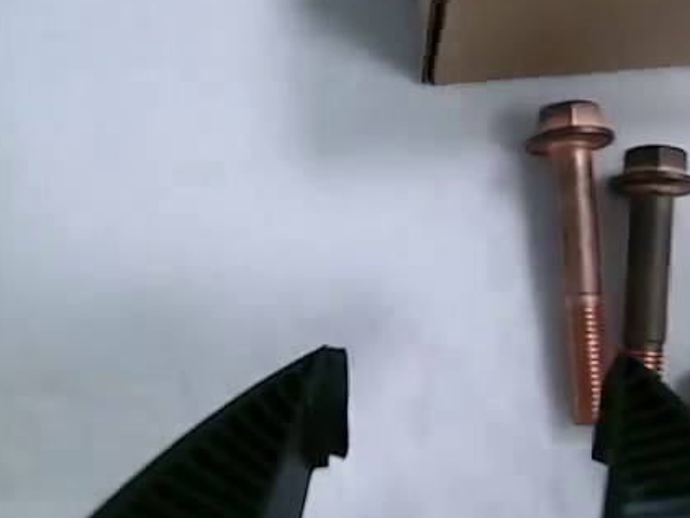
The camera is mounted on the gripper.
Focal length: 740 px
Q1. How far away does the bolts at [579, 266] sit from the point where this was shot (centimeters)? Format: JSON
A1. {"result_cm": 17.5}

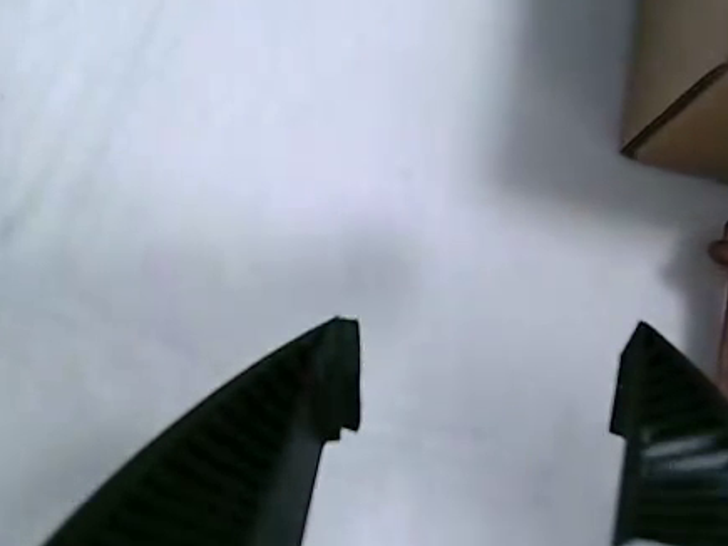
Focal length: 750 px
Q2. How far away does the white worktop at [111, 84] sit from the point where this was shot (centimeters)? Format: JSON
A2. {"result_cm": 19.0}

